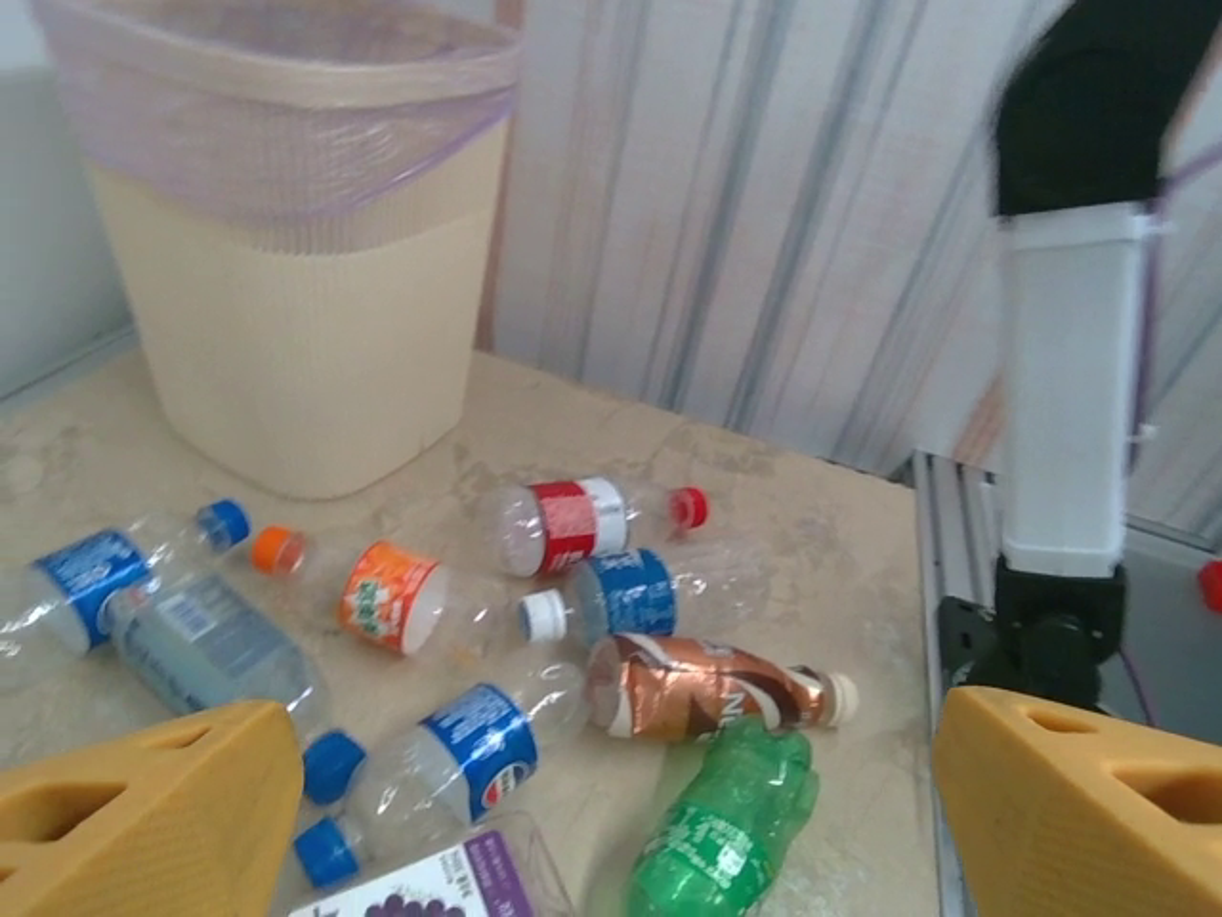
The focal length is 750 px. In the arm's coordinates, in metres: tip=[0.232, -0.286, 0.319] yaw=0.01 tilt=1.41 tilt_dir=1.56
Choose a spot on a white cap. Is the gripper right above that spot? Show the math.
White cap: at (541, 612)
Where the gripper would land: below the image
Error right in the image: about 0.000 m
Error up in the image: about 0.250 m
Image right, in the arm's axes = (cos(yaw), sin(yaw)) = (cos(0.01), sin(0.01)) = (1.000, 0.010)
Image up, in the arm's axes = (-sin(yaw), cos(yaw)) = (-0.010, 1.000)
Move = error right * image right + error up * image up = 0.000 * (1.000, 0.010) + 0.250 * (-0.010, 1.000) = (-0.003, 0.250) m
Target = tip + move = (0.232, -0.286) + (-0.003, 0.250) = (0.229, -0.036) m
Length of the move = sqrt((-0.003)^2 + 0.250^2) = 0.250 m
Lined up (within 0.02 m)? 0.250 >= 0.02, so no
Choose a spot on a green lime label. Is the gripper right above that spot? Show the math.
Green lime label: at (697, 835)
Where the gripper would land: below the image
Error right in the image: about 0.079 m
Error up in the image: about 0.116 m
Image right, in the arm's axes = (cos(yaw), sin(yaw)) = (cos(0.01), sin(0.01)) = (1.000, 0.010)
Image up, in the arm's axes = (-sin(yaw), cos(yaw)) = (-0.010, 1.000)
Move = error right * image right + error up * image up = 0.079 * (1.000, 0.010) + 0.116 * (-0.010, 1.000) = (0.078, 0.117) m
Target = tip + move = (0.232, -0.286) + (0.078, 0.117) = (0.310, -0.169) m
Length of the move = sqrt(0.078^2 + 0.117^2) = 0.141 m
Lined up (within 0.02 m)? 0.141 >= 0.02, so no
